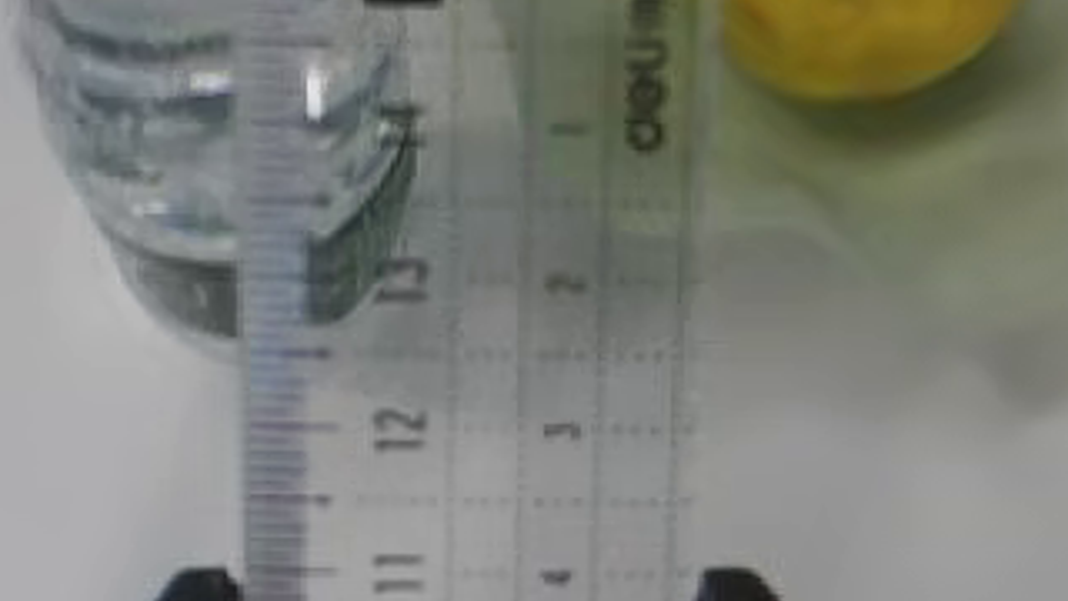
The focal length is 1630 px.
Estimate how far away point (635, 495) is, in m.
0.115
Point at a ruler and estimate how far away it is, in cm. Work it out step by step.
Location: (468, 572)
Endpoints: (248, 510), (685, 510)
Apparent size = 685 − 248 = 437 px
Physical size ≈ 3.1 cm
Depth = focal length × physical size / apparent size = 1630 × 3.1 / 437 = 11.6 cm
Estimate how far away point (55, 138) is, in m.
0.264
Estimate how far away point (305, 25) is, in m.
0.107
